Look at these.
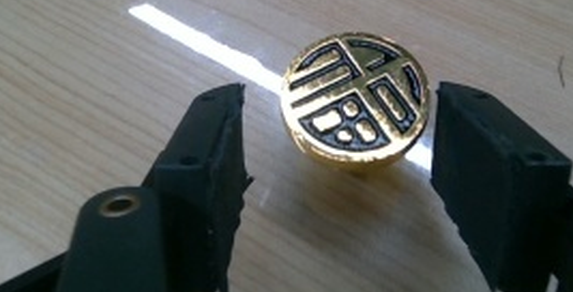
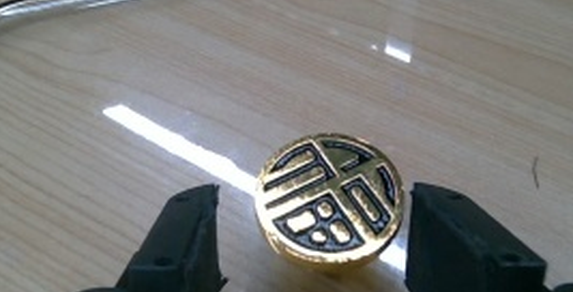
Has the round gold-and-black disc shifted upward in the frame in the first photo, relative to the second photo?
Yes
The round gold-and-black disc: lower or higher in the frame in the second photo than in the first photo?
Lower
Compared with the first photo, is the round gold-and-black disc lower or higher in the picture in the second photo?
Lower
